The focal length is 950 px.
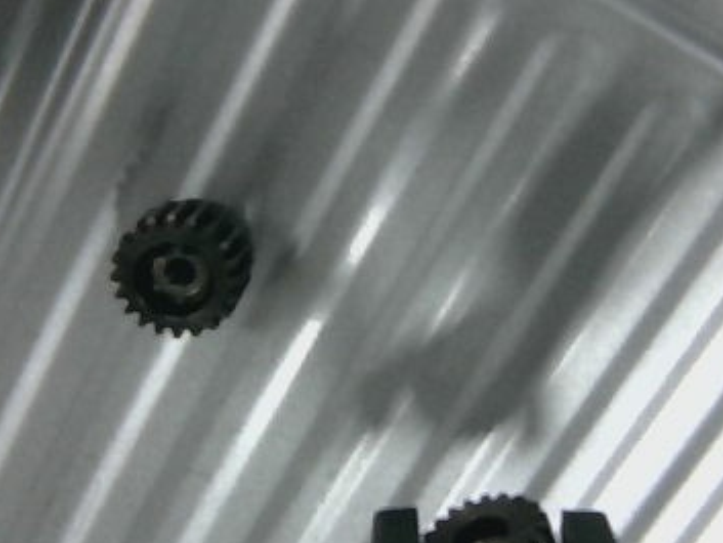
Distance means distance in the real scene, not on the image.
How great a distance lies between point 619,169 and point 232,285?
8.0cm

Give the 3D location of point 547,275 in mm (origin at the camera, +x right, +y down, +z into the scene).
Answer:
(39, 1, 197)

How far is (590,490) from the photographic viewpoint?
0.211 m

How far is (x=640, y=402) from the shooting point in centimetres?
20.4

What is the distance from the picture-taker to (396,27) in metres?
0.184

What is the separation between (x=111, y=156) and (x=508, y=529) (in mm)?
108

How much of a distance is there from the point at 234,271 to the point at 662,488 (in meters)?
0.106

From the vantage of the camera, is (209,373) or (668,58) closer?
(668,58)

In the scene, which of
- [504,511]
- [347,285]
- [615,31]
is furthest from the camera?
[347,285]

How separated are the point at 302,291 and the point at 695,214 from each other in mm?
83

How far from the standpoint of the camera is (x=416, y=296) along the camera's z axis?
20.1 cm

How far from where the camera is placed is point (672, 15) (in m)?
0.178

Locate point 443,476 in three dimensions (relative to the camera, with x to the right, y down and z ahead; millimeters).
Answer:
(18, 46, 214)

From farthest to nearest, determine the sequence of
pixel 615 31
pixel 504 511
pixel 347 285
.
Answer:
pixel 347 285 > pixel 615 31 > pixel 504 511

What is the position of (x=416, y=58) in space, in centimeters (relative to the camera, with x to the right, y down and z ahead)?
(1.1, -4.2, 18.5)

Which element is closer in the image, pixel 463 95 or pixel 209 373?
pixel 463 95

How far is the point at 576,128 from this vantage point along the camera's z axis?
7.33 inches

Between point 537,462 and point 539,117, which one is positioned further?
point 537,462

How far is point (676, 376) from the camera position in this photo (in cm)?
20.1

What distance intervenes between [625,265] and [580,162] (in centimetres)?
2.4

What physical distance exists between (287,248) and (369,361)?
0.030 metres

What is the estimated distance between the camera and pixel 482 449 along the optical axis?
211 mm

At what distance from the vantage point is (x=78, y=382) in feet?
0.705
